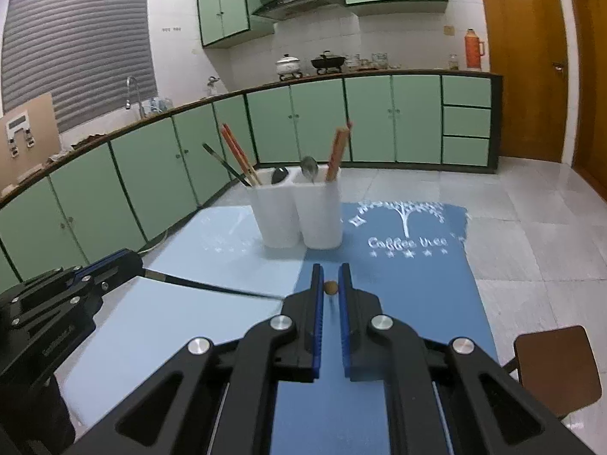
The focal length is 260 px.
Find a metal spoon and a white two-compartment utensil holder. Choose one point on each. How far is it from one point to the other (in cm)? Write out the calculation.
Metal spoon: pixel (308, 166), depth ~ 41.8 cm
White two-compartment utensil holder: pixel (273, 203), depth ~ 40.2 cm
Gap in the image plane ~ 8.0 cm
Depth gap = 41.8 - 40.2 = 1.6 cm
Straight-line distance = sqrt(gap in the image plane**2 + depth gap**2) = sqrt(8.0**2 + 1.6**2) = 8.2 cm
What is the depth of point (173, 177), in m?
1.51
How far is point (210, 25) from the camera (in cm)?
196.4
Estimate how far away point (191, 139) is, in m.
1.63
